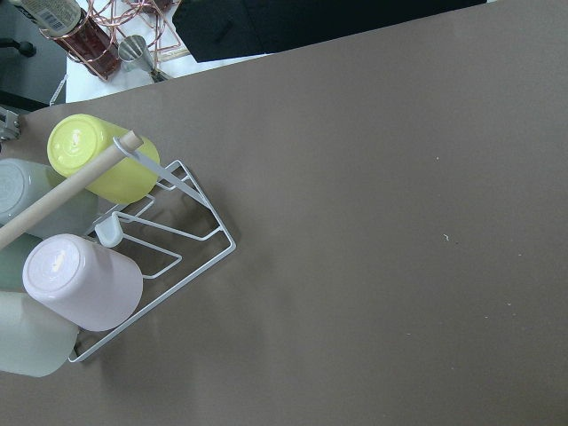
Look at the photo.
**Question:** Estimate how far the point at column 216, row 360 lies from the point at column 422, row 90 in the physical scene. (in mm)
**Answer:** Approximately 375 millimeters

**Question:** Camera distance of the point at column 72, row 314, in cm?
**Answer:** Approximately 34.5 centimeters

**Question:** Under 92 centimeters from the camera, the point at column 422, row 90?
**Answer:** Yes

